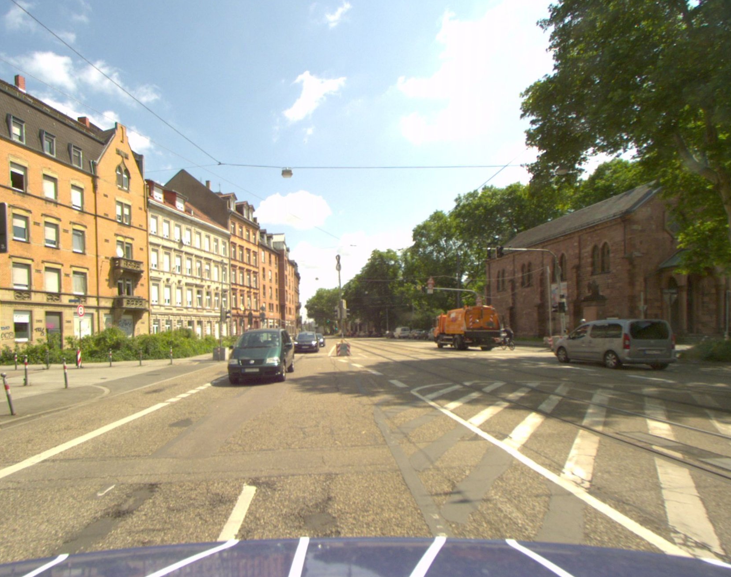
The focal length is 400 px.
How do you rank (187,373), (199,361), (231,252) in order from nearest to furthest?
(187,373), (199,361), (231,252)

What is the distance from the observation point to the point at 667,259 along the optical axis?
34.3m

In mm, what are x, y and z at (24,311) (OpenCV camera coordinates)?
(-23645, 1444, 24663)

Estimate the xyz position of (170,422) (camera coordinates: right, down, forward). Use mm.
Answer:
(-3884, 2647, 7244)

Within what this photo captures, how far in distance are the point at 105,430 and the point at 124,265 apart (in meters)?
31.0

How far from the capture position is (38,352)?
20.7 metres

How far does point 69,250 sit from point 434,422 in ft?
107

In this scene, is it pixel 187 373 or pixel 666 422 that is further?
pixel 187 373

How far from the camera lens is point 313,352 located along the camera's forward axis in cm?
2978

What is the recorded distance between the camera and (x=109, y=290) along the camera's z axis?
31747 millimetres

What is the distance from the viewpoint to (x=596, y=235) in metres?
37.1

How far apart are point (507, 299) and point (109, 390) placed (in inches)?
1724

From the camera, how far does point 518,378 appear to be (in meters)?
14.7

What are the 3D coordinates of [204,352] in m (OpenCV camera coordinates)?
(-12.07, 4.69, 28.05)

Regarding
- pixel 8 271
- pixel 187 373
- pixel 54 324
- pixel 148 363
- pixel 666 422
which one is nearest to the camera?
pixel 666 422

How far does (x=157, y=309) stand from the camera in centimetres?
3749

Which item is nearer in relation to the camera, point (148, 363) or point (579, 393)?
point (579, 393)

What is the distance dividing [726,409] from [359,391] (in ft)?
25.6

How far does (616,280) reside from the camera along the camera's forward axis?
3488 centimetres

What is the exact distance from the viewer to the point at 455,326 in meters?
30.4

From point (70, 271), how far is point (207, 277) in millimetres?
18655

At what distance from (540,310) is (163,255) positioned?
37.9 m
